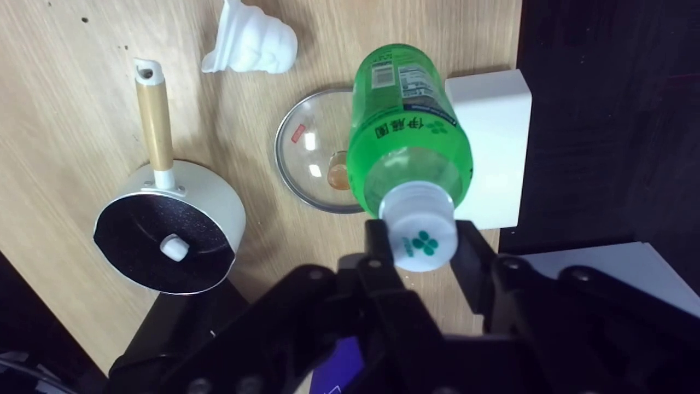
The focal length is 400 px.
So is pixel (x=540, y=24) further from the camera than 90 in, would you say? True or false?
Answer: False
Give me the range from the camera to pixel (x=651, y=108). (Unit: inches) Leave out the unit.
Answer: 50.2
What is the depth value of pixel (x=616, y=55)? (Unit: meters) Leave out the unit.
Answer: 1.183
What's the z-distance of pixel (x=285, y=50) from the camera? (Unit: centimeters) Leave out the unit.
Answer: 38.9
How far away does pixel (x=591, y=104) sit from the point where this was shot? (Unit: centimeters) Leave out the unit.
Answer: 126.9
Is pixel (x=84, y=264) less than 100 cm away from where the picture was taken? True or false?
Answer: True
